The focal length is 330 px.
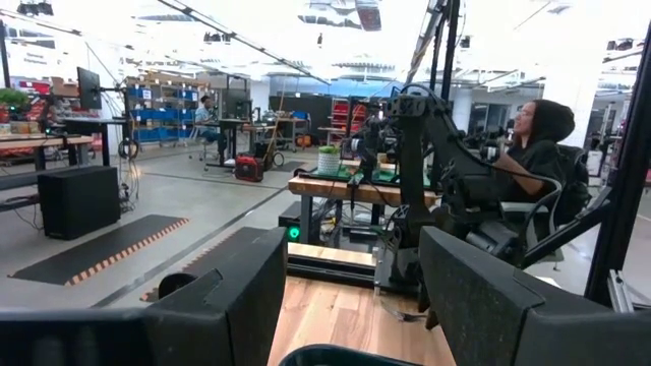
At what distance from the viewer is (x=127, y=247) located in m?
2.80

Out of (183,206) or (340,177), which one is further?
(183,206)

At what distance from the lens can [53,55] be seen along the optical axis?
15.100 feet

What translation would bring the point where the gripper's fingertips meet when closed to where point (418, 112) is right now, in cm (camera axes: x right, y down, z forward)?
(16.4, -15.9, 52.1)

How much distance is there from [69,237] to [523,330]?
3.61 m

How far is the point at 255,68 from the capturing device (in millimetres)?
5816

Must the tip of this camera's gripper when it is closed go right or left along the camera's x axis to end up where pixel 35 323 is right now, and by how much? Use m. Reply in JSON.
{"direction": "left", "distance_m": 0.041}

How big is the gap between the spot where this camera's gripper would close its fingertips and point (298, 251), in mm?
758

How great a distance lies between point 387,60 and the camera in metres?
5.31

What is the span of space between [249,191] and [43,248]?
8.295ft

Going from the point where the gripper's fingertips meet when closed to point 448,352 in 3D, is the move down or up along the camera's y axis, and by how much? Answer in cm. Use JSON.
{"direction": "down", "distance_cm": 25.0}

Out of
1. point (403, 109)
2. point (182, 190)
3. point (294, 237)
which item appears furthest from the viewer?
point (182, 190)

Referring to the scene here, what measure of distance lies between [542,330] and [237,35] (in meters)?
6.20

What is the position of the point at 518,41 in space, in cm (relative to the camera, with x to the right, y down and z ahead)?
(267.0, -201.8, 456.8)

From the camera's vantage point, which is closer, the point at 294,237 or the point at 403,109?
the point at 403,109

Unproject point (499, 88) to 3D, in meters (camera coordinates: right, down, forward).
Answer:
(2.611, -1.459, 4.957)

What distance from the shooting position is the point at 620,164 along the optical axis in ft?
1.91

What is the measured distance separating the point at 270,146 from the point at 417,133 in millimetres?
5221

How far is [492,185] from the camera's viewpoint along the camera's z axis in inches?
20.28

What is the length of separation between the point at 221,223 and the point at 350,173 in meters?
2.04

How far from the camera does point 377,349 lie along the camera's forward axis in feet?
1.72

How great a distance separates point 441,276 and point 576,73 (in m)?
4.73

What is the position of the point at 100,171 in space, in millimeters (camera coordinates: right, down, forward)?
(-2176, -133, 3123)

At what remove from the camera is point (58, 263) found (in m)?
2.45

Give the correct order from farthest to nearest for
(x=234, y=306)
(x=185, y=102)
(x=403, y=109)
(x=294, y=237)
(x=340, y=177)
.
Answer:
(x=185, y=102) > (x=294, y=237) > (x=340, y=177) > (x=403, y=109) > (x=234, y=306)

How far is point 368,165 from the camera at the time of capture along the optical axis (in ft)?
5.90

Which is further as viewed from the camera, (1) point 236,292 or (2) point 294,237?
(2) point 294,237
